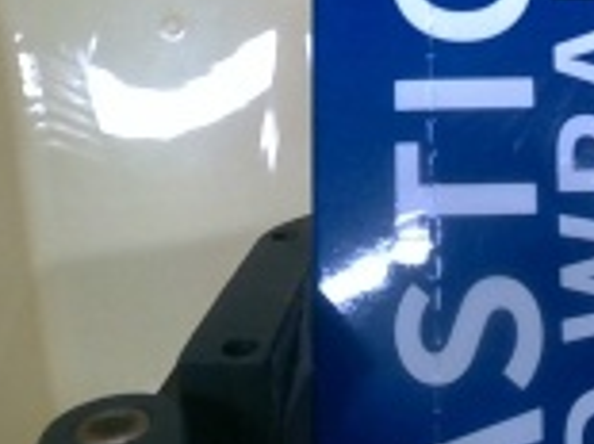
whether point <277, 109> is farther from the viewer than point <461, 28>
Format: JSON
=> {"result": true}
What distance is point <197, 28> from the camera at, in inches? Format: JSON
=> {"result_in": 14.9}
Which one is farther, camera-wise: point <24, 40> or point <415, 9>? Format: JSON
=> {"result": "point <24, 40>"}
depth of point <580, 403>
Use inches. Format: JSON
=> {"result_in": 3.1}
In three-dimensional space, how far apart are point <24, 40> and point <461, 28>, in inches? Format: JSON
=> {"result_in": 12.8}
Depth reading at point <477, 403>, in inches? Format: JSON
=> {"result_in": 3.2}
Let me check the distance from point <277, 109> to point <580, 403>. Use inches. Format: JSON
=> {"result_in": 12.2}
How far are point <415, 9> and point <477, 403> from each other, in inches? Format: JSON
=> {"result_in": 1.6}
